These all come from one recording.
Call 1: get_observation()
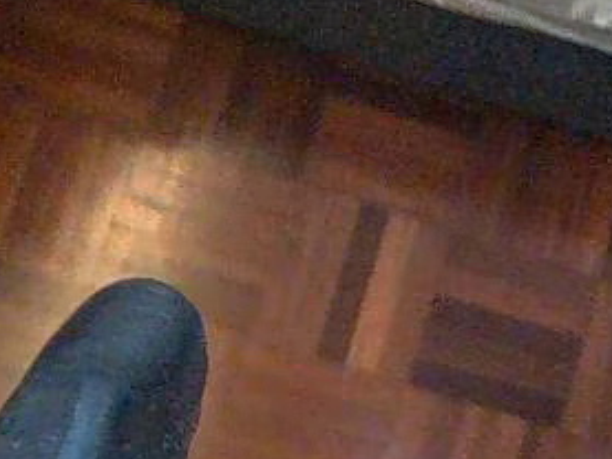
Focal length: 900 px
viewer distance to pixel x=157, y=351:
8.5 cm
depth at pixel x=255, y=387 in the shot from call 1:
68.2 cm
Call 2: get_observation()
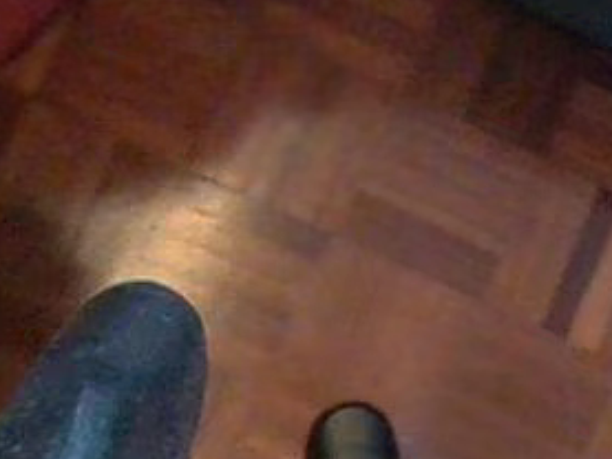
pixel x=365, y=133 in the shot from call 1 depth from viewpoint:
70.9 cm
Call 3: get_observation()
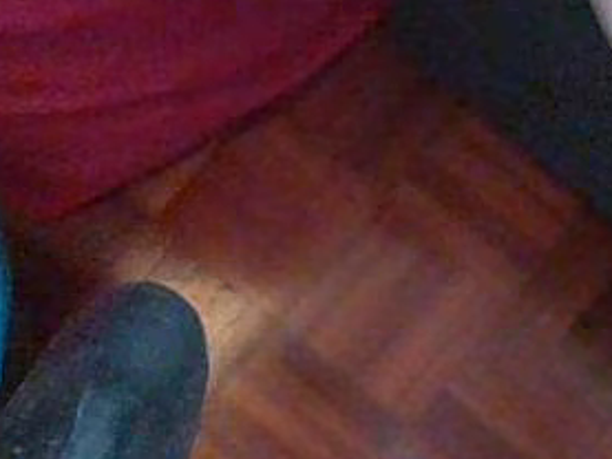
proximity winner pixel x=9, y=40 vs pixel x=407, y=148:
pixel x=9, y=40
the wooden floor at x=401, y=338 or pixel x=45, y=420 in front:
pixel x=45, y=420
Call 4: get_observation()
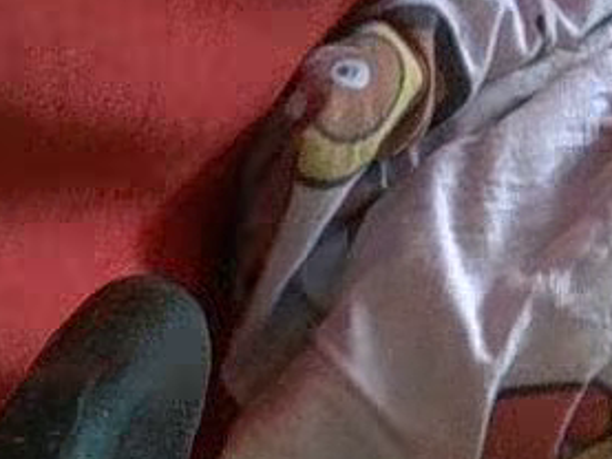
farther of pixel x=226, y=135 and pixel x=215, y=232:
pixel x=215, y=232
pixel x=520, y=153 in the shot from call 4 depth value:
32.5 cm
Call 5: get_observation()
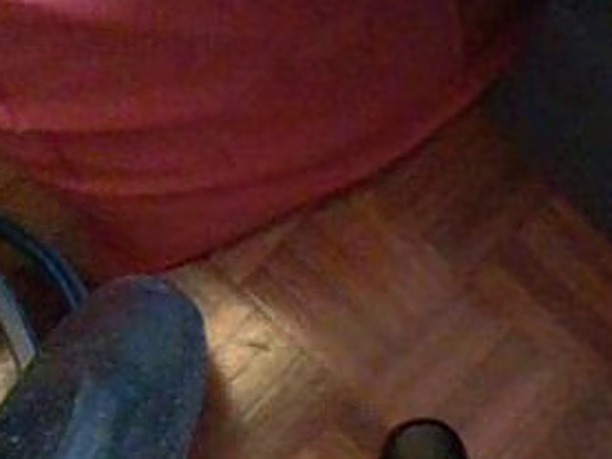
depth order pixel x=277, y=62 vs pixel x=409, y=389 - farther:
pixel x=409, y=389
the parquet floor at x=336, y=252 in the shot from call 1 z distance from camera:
69.7 cm
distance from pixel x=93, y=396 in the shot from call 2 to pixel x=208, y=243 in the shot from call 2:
60.8 cm
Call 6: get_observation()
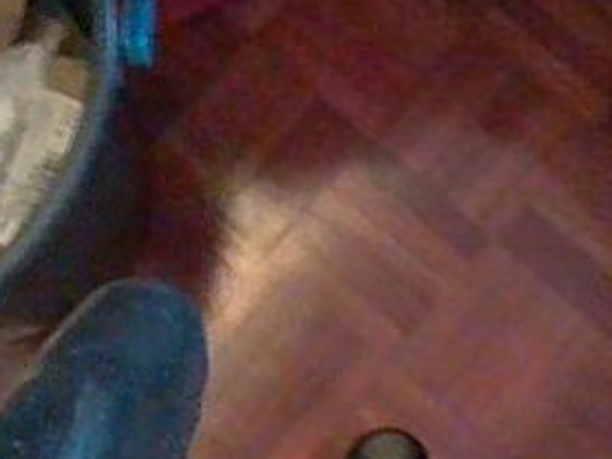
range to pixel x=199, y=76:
70.7 cm
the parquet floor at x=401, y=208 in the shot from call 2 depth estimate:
68.3 cm
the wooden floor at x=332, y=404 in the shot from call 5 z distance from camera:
66.0 cm
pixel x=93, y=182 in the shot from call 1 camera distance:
70.4 cm
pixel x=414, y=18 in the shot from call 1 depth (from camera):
56.8 cm
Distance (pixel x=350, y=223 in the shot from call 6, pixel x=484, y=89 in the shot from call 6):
15.2 cm
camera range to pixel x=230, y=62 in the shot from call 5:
43.8 cm
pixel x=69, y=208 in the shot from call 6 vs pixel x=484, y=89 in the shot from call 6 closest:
pixel x=69, y=208 in the shot from call 6
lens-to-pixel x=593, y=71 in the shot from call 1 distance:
56.1 cm
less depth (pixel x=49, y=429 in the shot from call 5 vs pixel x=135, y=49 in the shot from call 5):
pixel x=49, y=429 in the shot from call 5
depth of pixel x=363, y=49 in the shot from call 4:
29.0 cm
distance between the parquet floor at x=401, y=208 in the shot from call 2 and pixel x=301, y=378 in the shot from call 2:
14.9 cm
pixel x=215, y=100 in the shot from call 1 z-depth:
71.1 cm
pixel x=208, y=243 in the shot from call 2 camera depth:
67.9 cm
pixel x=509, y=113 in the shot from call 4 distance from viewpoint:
34.3 cm
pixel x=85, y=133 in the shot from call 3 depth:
58.7 cm
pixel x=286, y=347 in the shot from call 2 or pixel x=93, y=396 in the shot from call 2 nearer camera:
pixel x=93, y=396 in the shot from call 2
